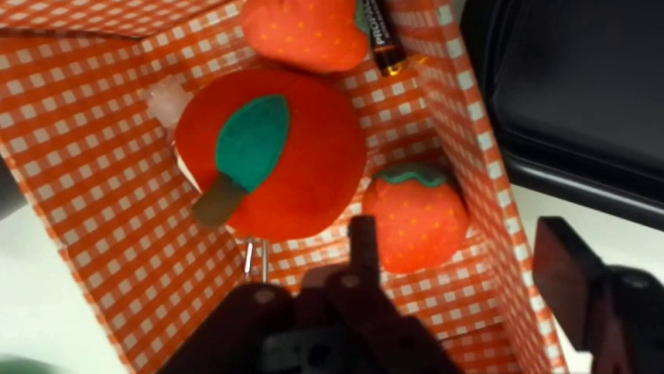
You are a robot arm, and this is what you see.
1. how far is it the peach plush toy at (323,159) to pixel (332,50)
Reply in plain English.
4.4 centimetres or so.
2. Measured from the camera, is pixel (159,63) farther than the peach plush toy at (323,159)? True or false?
true
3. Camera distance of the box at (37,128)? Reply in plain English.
Maybe 24.2 centimetres.
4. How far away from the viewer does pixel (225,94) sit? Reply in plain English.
Roughly 23.3 centimetres.
